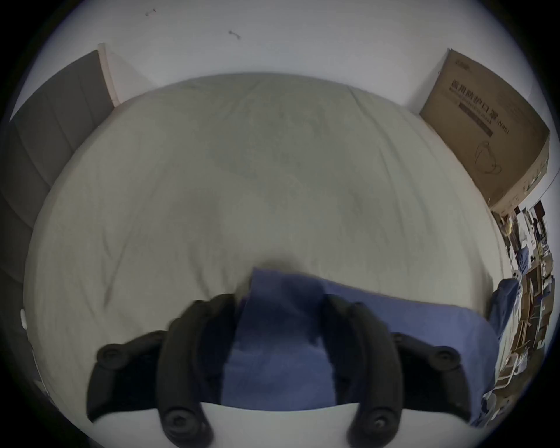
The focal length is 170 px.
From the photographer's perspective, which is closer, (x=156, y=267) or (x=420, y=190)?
(x=156, y=267)

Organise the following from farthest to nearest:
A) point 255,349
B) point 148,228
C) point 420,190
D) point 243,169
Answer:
point 420,190, point 243,169, point 148,228, point 255,349

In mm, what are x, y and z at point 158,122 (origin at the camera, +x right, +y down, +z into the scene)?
(-230, -193, 218)

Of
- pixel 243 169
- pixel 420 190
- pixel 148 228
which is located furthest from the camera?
pixel 420 190

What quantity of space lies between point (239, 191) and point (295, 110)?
0.708ft

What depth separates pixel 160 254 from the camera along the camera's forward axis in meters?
0.111

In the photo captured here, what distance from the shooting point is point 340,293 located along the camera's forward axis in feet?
0.372

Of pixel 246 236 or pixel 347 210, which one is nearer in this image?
pixel 246 236

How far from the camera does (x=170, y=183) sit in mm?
146

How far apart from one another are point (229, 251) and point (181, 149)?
15.7 cm

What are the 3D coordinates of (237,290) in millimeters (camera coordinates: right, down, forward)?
(-29, 45, 106)

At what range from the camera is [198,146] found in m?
0.179

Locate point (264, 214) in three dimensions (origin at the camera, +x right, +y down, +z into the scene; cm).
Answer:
(-1.3, -0.8, 13.8)

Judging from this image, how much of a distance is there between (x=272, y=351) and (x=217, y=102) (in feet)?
1.289

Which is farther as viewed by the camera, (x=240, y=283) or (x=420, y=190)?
(x=420, y=190)

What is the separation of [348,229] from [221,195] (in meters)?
0.118

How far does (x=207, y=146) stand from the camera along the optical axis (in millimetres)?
180

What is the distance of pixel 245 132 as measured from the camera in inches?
7.90

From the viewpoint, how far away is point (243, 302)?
10.8 cm

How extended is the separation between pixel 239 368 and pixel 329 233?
0.417 feet

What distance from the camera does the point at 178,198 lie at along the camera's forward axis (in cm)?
13.8

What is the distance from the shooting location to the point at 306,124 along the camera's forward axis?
0.227 m

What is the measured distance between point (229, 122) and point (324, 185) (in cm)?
17.5
